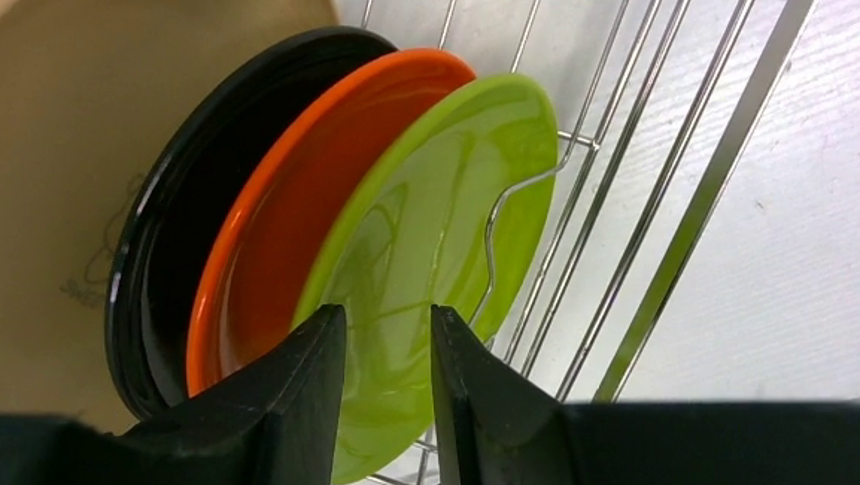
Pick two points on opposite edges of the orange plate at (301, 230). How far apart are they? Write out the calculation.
Actual size: about 10.4 cm
Opposite edges: (186, 368), (417, 49)
Size in pixels = sqrt((417 - 186)^2 + (368 - 49)^2) = 394 px
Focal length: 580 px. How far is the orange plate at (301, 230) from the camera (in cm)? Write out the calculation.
Depth = focal length * actual size / size in pixels = 580 * 10.4 / 394 = 15.3 cm
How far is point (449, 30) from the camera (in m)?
0.237
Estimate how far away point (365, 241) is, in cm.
16.4
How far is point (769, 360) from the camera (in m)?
0.271
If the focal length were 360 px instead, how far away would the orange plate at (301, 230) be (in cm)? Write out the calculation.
Depth = focal length * actual size / size in pixels = 360 * 10.4 / 394 = 9.5 cm
